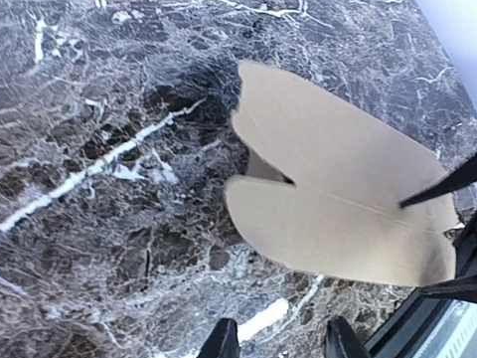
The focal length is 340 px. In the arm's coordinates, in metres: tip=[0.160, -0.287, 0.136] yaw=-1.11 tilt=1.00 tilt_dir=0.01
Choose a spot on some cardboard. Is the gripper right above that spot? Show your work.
Cardboard: pixel (337, 224)
Where the gripper would land: (170, 313)
Gap right in the image ≈ 0.087 m
Gap up in the image ≈ 0.058 m
Image right, in the arm's axes = (cos(yaw), sin(yaw)) = (cos(-1.11), sin(-1.11)) = (0.445, -0.896)
Image up, in the arm's axes = (-sin(yaw), cos(yaw)) = (0.896, 0.445)
Move = gap right · image right + gap up · image up = 0.087 · (0.445, -0.896) + 0.058 · (0.896, 0.445) = (0.091, -0.052) m
Target = tip + move = (0.160, -0.287) + (0.091, -0.052) = (0.251, -0.339) m
Length of the move = √(0.091² + (-0.052)²) = 0.105 m
Lined up (within 0.02 m)? 0.105 ≥ 0.02, so no
